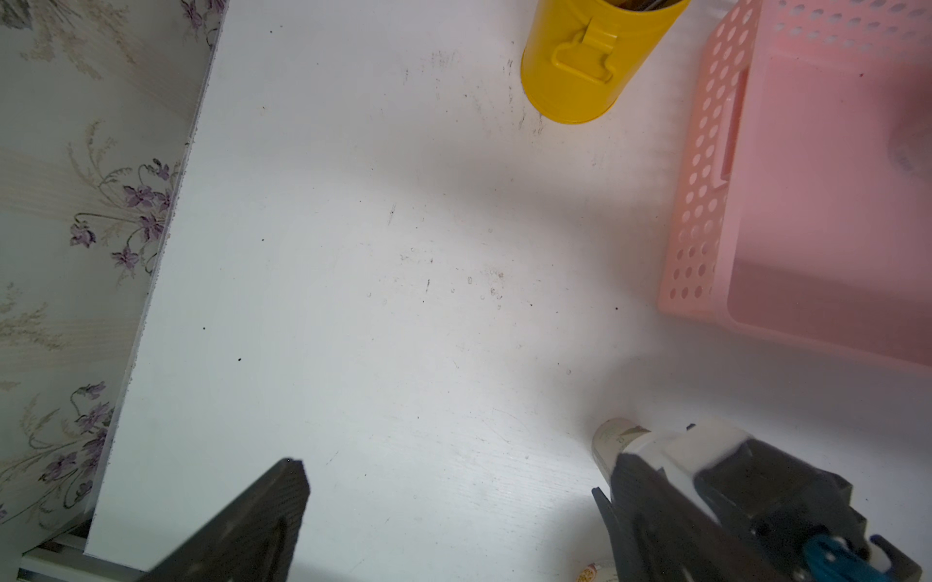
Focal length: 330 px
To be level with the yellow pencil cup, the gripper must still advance 169 millimeters.
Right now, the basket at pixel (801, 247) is 355 millimeters from the gripper tips.
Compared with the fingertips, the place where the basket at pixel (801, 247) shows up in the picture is higher.
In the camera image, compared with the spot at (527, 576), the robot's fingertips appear higher.
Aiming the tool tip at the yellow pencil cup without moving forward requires 76 millimeters to the right and 122 millimeters up.
